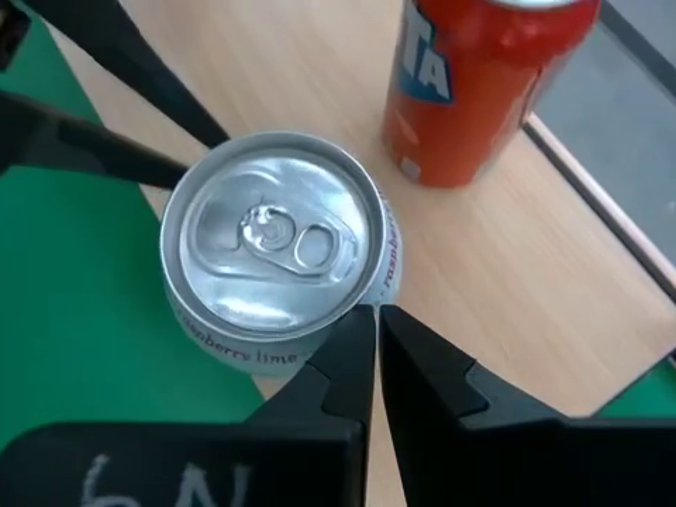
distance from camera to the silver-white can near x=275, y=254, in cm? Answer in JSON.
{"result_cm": 11.2}

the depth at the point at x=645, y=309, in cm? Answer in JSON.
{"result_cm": 23.0}

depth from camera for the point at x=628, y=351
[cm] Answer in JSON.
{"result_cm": 22.4}

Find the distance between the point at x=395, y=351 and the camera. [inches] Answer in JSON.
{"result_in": 3.4}

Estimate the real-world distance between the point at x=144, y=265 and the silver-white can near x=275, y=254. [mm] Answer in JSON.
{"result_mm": 199}

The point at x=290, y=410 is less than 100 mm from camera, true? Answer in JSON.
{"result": true}

